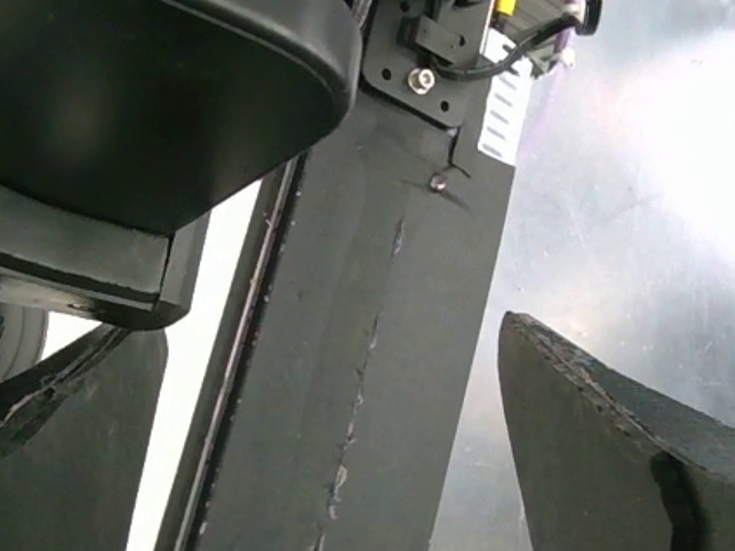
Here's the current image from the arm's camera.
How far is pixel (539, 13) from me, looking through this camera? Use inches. The distance between the lens and pixel (539, 13) is 17.6 in.
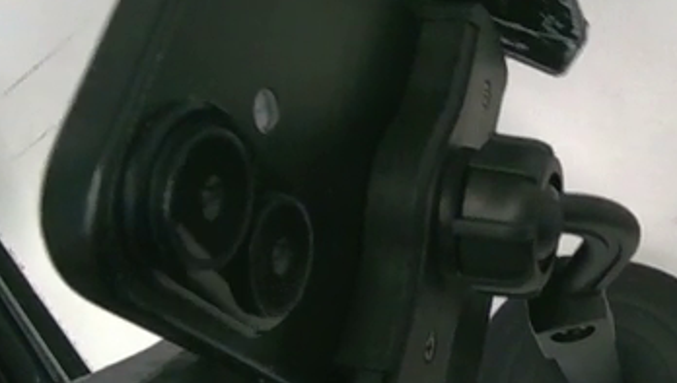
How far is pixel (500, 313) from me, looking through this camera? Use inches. The distance between the lens and pixel (500, 313) is 13.3 in.
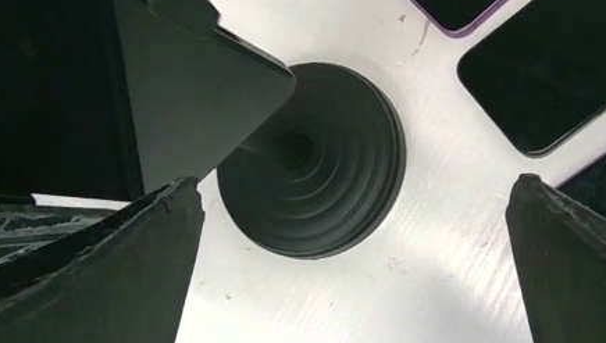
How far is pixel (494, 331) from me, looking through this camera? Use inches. The distance between the lens and pixel (494, 331) is 11.5 in.
